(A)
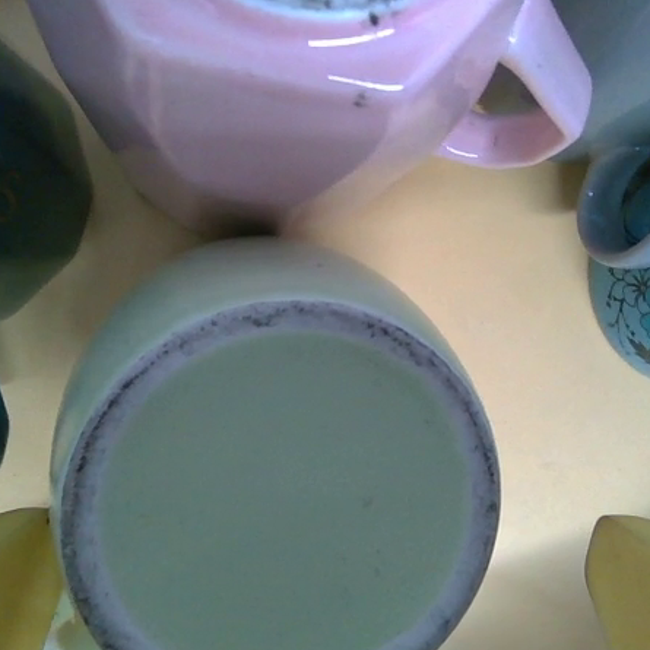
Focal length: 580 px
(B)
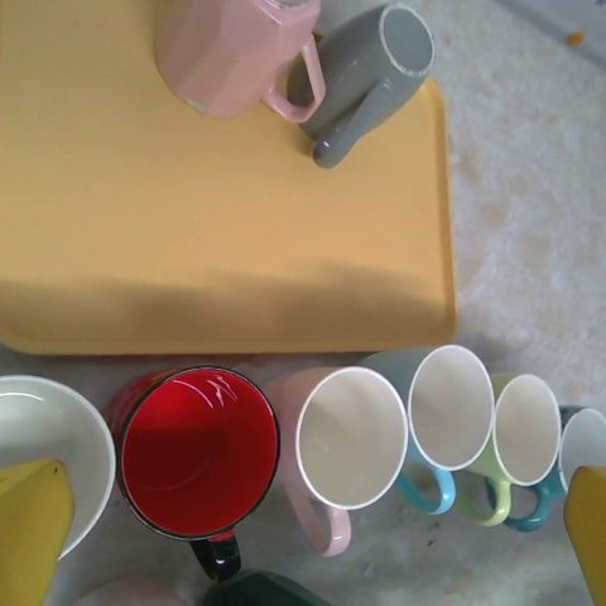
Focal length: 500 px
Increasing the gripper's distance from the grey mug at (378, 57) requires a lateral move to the left.
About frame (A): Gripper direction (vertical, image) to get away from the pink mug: down.
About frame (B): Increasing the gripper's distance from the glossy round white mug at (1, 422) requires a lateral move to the right.
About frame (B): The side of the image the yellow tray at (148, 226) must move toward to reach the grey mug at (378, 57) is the right.
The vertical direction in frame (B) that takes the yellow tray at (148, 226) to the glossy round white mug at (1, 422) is down.
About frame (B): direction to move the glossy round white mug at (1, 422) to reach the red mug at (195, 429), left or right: right
